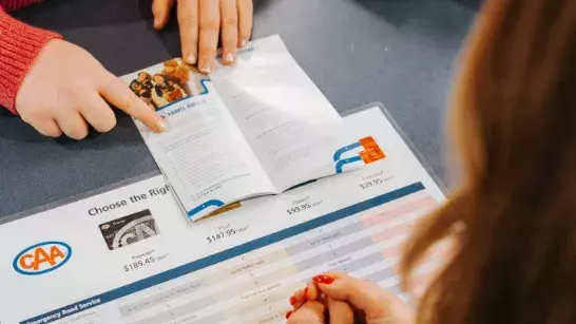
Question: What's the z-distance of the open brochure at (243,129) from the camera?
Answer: about 100.5 cm

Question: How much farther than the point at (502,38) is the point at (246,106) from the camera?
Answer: about 38.3 cm

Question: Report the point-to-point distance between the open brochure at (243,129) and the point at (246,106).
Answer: about 2.6 cm

